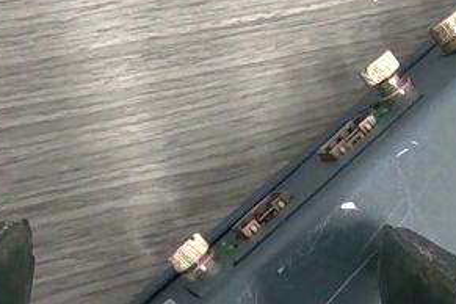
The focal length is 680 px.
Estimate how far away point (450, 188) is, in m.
0.16
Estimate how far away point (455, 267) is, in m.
0.11
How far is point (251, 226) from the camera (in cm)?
16.3
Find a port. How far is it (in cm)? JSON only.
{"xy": [271, 206], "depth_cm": 16.7}
